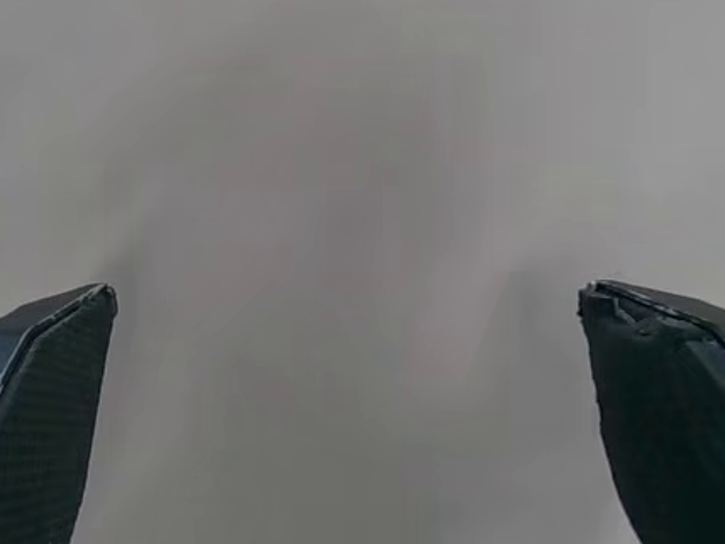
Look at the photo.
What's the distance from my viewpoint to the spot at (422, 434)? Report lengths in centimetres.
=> 12.1 centimetres
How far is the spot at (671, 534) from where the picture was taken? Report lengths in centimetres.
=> 7.9 centimetres
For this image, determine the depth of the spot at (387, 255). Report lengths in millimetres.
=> 138 millimetres
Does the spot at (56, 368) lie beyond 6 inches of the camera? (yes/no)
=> no
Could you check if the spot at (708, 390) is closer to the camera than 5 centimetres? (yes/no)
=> no
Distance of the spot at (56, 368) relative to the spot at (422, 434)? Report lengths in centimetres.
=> 6.7 centimetres
